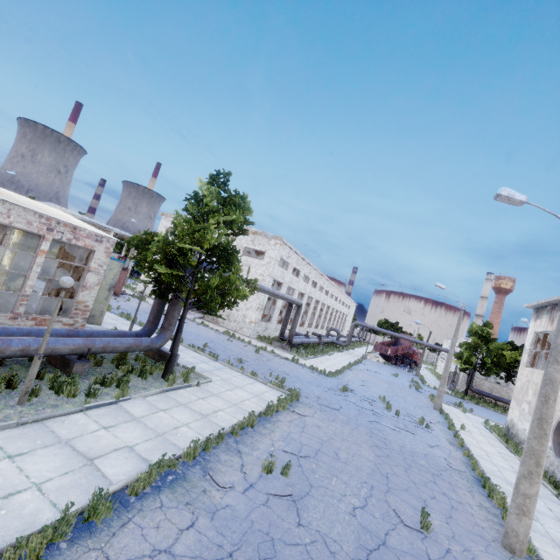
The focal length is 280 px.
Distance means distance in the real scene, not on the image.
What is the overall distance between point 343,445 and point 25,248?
69.4ft

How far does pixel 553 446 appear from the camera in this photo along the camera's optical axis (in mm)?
13508

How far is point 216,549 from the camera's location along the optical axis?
5.00 meters

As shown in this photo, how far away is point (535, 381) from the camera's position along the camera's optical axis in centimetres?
1820

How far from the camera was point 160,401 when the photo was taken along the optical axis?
9.78 meters

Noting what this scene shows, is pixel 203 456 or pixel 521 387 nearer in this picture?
pixel 203 456

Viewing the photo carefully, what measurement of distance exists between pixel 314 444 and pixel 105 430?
22.4ft

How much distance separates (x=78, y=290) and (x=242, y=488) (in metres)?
10.7

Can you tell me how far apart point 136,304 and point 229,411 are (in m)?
21.9

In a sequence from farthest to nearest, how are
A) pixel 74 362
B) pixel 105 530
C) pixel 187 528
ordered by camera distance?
pixel 74 362, pixel 187 528, pixel 105 530

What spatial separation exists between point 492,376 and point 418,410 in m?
38.2

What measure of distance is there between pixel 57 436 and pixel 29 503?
79.5 inches

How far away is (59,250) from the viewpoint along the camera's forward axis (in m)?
14.2

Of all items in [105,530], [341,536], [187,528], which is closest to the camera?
[105,530]

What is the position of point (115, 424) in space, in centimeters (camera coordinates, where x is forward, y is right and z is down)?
(766, -449, 396)

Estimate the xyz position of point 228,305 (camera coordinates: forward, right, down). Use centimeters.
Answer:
(1205, -220, 111)

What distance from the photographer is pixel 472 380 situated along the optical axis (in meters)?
38.3

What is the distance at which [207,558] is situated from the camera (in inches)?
188

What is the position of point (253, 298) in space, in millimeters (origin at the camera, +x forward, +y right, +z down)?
(30766, -2932, 2067)

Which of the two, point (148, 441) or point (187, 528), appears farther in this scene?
point (148, 441)

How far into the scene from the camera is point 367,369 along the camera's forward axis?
110ft

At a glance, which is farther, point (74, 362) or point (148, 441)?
point (74, 362)

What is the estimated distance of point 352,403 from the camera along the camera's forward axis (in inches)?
668
